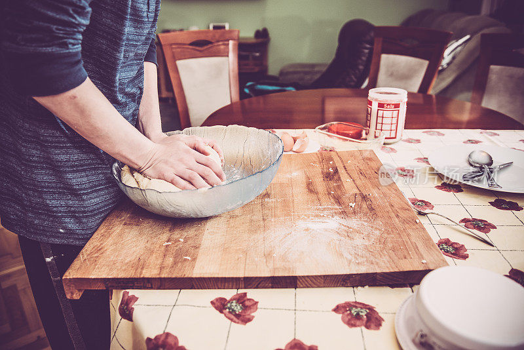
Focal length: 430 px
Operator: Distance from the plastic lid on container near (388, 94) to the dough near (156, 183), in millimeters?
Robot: Around 615 mm.
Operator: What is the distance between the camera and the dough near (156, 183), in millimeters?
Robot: Around 734 mm.
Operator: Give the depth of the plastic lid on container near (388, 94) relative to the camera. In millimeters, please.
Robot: Around 1040 mm.
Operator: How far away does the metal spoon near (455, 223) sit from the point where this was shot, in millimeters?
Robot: Around 755 mm.
